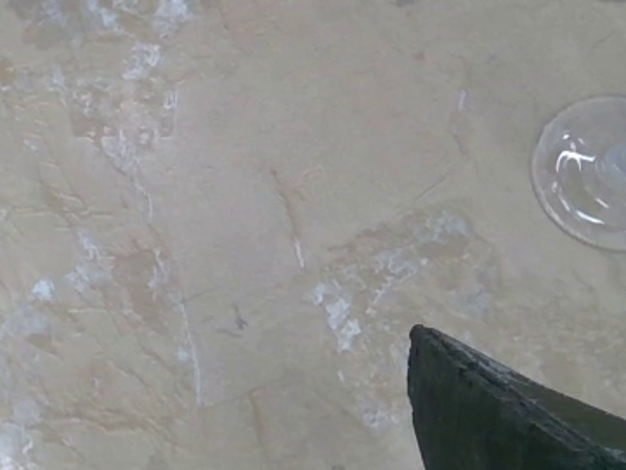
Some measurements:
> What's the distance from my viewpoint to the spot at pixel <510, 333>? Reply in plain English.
The z-distance from the camera to the spot at pixel <510, 333> is 325 mm.
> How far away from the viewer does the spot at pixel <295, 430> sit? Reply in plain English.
The camera is separated from the spot at pixel <295, 430> by 312 mm.
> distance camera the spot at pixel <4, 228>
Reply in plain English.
From where the picture was taken, the spot at pixel <4, 228> is about 321 mm away.
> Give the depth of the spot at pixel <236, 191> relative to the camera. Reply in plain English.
From the viewpoint of this photo, the spot at pixel <236, 191> is 330 mm away.
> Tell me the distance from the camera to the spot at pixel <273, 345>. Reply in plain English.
The spot at pixel <273, 345> sits 318 mm from the camera.
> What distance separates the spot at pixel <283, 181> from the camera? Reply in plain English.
The camera sees the spot at pixel <283, 181> at a depth of 332 mm.
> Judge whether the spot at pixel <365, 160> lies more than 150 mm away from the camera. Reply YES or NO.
YES
